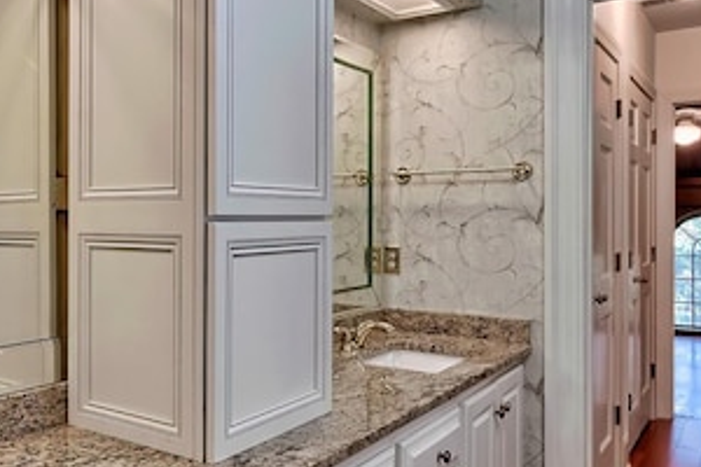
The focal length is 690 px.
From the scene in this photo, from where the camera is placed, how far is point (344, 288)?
2.69 meters

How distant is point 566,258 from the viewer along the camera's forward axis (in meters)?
2.60

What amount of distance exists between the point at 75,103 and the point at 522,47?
177 cm

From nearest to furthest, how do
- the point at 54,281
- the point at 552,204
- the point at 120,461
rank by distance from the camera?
the point at 120,461 < the point at 54,281 < the point at 552,204

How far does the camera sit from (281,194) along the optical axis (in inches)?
58.5

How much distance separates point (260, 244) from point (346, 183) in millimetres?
1313

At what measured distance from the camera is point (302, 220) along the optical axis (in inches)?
62.3

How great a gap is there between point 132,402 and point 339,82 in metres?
1.62

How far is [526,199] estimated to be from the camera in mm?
2655

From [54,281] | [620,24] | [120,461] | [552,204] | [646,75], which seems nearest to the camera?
[120,461]

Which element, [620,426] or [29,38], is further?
[620,426]

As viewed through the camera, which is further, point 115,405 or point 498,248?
point 498,248

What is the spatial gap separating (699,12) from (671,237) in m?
1.37

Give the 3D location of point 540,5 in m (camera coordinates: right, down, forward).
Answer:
(0.64, -0.80, 2.64)

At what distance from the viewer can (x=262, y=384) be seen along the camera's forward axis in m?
1.45

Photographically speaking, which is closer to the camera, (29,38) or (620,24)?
(29,38)

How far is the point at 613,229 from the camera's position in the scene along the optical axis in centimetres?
360

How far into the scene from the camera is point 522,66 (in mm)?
2669

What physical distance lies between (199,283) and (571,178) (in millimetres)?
1675

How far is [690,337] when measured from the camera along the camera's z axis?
29.0 feet

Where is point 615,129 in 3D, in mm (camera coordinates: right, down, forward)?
(1215, -495, 3632)

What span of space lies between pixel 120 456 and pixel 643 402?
398 centimetres

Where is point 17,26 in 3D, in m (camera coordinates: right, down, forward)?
(-0.75, -0.47, 1.44)
